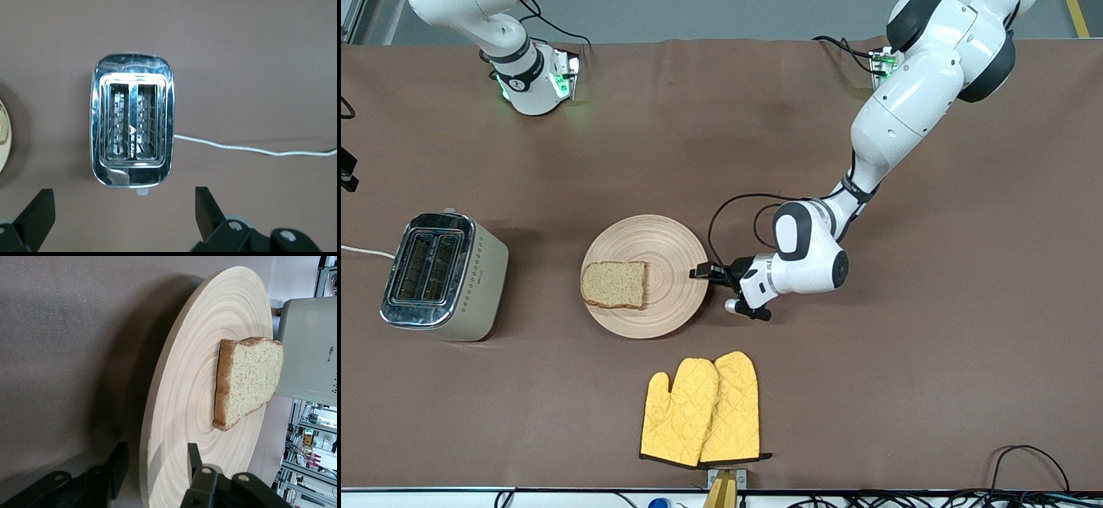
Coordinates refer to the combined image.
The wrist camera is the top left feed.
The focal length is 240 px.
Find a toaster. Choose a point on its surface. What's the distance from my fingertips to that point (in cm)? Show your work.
Where the fingertips would meet: pixel (124, 191), depth ≈ 16.4 cm
Toaster: pixel (131, 118), depth ≈ 43.6 cm
Ahead = object depth − fingertip depth = 43.6 − 16.4 = 27.2 cm
Right of the fingertips ≈ -0.5 cm
Down from the fingertips ≈ -3.4 cm
Distance = √(ahead² + right² + down²) = √(27.2² + (-0.5)² + (-3.4)²) = 27.4 cm
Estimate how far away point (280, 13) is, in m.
0.65
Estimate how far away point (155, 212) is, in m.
0.63
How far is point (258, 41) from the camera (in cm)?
64.7
